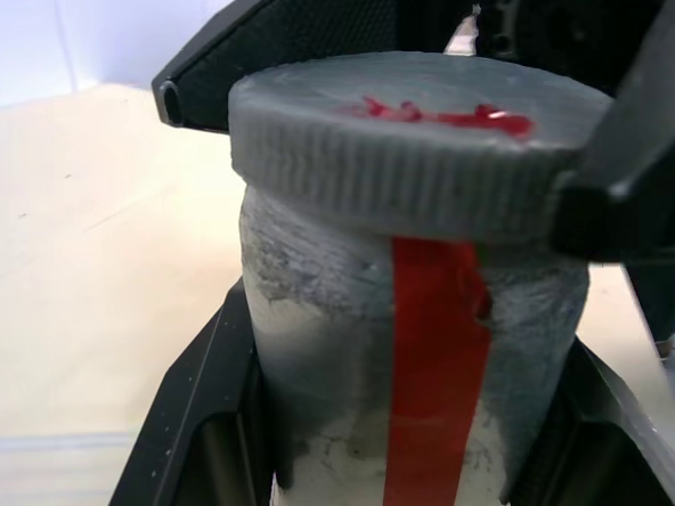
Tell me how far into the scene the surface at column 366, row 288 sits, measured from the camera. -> 2.1 inches
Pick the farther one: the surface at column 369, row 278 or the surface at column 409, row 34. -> The surface at column 409, row 34
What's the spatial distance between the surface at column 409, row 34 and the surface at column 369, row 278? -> 2.2 inches
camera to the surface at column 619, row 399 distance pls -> 2.3 inches
